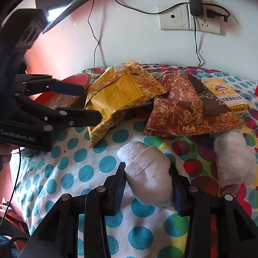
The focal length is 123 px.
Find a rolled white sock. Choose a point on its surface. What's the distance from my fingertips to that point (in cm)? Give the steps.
Where the fingertips would meet: pixel (148, 168), depth ~ 12.9 cm
Rolled white sock: pixel (147, 168), depth ~ 9.6 cm
Forward = object depth - fingertip depth = 9.6 - 12.9 = -3.3 cm
Right of the fingertips ~ -0.1 cm
Down from the fingertips ~ -0.9 cm
Straight-line distance = sqrt(forward**2 + right**2 + down**2) = sqrt((-3.3)**2 + (-0.1)**2 + (-0.9)**2) = 3.4 cm
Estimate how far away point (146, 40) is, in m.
0.302
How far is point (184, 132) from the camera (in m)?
0.101
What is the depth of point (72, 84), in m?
0.148
